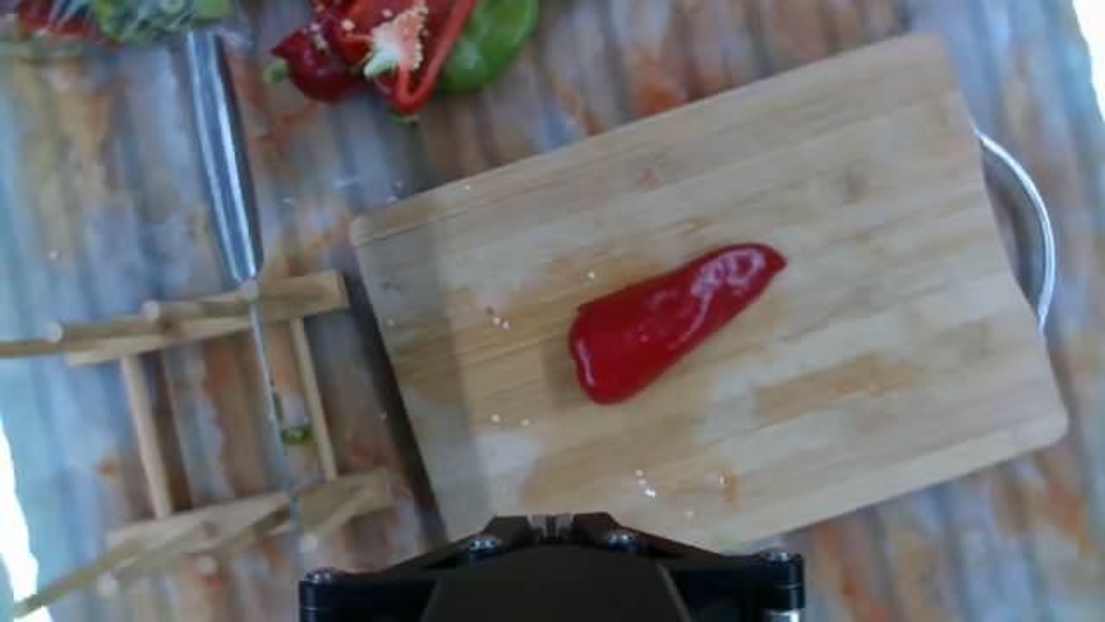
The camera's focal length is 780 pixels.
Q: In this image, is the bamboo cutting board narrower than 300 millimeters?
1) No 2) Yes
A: 2
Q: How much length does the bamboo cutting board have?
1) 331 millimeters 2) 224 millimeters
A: 1
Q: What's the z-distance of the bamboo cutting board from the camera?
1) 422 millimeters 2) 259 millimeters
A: 1
